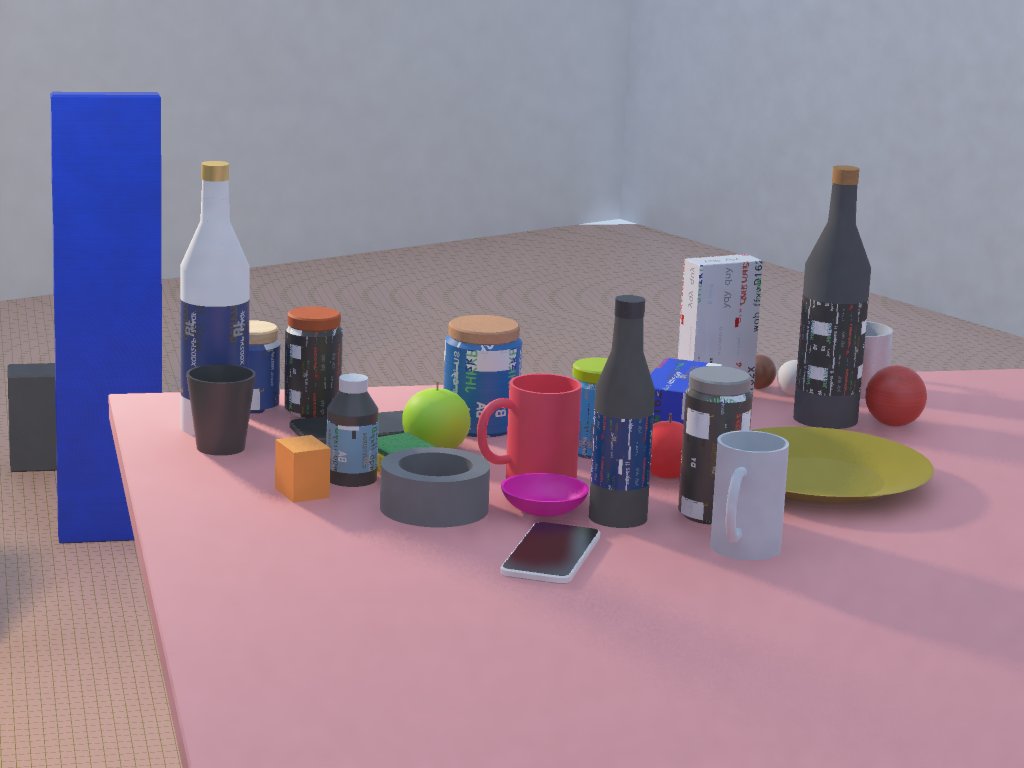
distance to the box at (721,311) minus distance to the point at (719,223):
-4.39m
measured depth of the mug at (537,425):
2.37m
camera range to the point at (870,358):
2.75m
